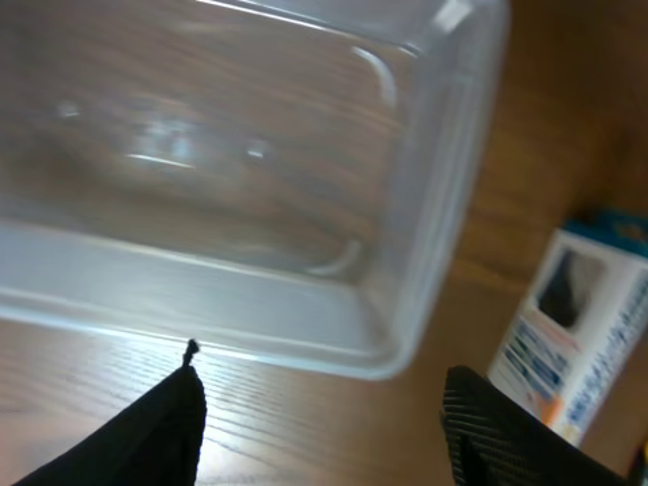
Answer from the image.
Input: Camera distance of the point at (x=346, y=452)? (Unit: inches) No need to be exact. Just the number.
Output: 13
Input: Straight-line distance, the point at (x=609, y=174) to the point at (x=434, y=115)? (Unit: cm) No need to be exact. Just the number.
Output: 13
